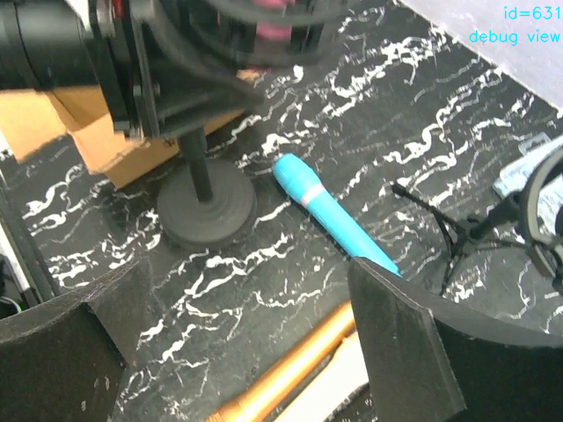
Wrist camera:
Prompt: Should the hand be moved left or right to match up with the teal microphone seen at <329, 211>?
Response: right

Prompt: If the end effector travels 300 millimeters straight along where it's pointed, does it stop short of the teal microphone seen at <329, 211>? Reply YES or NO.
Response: NO

